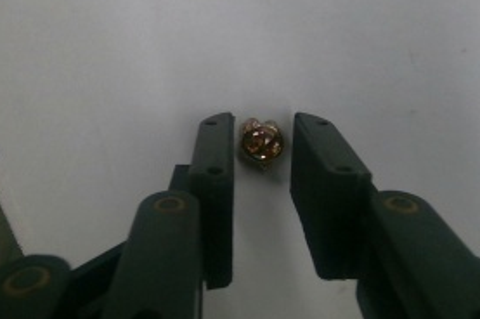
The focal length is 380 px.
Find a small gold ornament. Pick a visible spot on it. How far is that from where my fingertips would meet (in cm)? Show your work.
Where the fingertips would meet: at (252, 141), depth ≈ 11.2 cm
Small gold ornament: at (260, 143), depth ≈ 10.7 cm
Forward = object depth - fingertip depth = 10.7 - 11.2 = -0.5 cm
Right of the fingertips ≈ 0.2 cm
Down from the fingertips ≈ 0.0 cm
Distance = √(forward² + right² + down²) = √((-0.5)² + 0.2² + 0.0²) = 0.5 cm
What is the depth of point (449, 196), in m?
0.118
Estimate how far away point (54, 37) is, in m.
0.107
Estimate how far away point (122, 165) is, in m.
0.115
